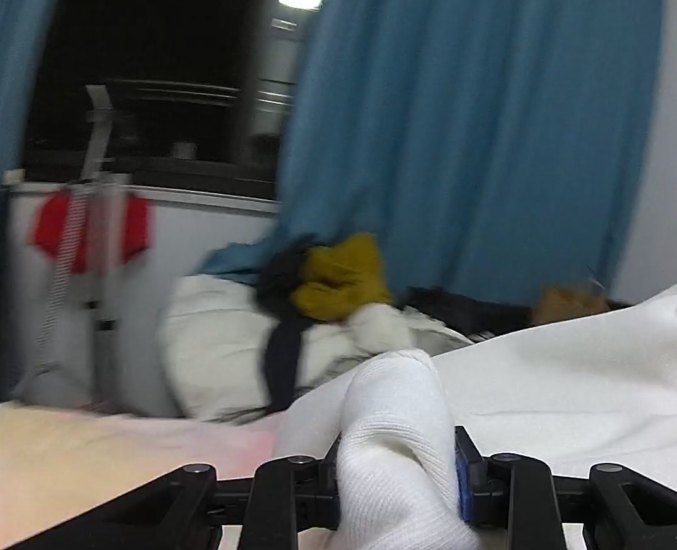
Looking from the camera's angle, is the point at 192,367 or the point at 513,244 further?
the point at 513,244

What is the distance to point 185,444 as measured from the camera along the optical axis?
58.7 cm

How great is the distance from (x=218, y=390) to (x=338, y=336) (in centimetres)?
36.1

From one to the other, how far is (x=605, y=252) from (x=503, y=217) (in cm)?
52.2

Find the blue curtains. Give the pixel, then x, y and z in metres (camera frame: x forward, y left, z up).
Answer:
(461, 105), at (1.610, -0.430, 0.633)

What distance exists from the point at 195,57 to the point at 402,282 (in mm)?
1223

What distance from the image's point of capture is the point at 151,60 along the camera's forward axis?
1.653 m

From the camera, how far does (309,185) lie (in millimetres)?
1569

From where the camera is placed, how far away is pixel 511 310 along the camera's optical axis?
5.728ft

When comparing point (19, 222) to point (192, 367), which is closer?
point (192, 367)

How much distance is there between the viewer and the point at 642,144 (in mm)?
1694

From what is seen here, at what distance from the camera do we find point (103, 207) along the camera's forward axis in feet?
4.475

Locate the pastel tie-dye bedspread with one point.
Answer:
(50,465)

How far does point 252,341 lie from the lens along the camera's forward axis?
46.95 inches

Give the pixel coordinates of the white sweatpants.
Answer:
(619, 376)

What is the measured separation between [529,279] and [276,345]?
111.7 cm

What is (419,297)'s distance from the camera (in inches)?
60.34

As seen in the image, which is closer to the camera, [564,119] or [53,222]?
[53,222]

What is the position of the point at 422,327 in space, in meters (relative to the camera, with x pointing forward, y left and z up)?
(1.263, -0.227, -0.142)

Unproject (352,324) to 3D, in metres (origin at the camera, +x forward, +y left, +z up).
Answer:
(1.273, -0.038, -0.135)
